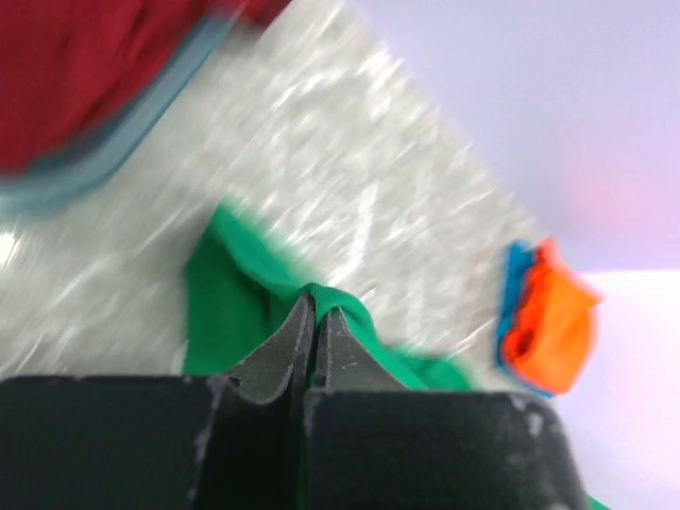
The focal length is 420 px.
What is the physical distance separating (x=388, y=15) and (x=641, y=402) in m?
0.80

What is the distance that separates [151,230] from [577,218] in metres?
0.71

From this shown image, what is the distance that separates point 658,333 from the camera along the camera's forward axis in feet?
2.59

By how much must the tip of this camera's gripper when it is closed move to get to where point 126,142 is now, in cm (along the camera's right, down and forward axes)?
(-10.7, -7.9, 7.1)

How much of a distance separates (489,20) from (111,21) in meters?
0.39

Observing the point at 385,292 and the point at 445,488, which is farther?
the point at 385,292

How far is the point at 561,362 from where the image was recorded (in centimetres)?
68.6

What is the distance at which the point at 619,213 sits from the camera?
69.2 cm

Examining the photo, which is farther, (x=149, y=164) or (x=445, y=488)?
(x=149, y=164)

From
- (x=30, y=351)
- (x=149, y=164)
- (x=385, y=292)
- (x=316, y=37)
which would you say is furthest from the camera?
(x=385, y=292)

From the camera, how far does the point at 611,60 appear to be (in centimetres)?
44.5

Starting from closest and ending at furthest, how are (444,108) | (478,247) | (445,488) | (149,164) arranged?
(445,488) < (149,164) < (444,108) < (478,247)

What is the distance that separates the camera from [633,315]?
82.8 centimetres

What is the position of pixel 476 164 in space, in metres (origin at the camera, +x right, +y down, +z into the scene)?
(0.215, -0.146, 0.646)

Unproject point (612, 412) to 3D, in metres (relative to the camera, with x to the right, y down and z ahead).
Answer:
(0.521, 0.295, 0.782)

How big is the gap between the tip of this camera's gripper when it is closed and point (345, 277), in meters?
0.29

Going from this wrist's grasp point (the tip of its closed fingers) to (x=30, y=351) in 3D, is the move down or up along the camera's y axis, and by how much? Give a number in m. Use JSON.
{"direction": "down", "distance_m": 0.040}

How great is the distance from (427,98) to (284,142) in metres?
0.26

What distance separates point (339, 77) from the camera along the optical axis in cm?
44.7

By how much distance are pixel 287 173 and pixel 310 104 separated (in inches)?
3.18

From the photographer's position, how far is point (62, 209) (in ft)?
0.88

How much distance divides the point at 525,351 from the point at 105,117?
0.62 m

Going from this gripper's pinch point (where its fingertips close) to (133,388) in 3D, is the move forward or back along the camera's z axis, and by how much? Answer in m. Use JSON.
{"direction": "back", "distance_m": 0.116}

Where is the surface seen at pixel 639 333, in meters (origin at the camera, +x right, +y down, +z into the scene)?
(0.592, 0.148, 0.810)

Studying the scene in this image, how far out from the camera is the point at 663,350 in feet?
2.54

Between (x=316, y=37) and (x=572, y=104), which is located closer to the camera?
(x=316, y=37)

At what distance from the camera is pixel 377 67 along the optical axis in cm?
49.2
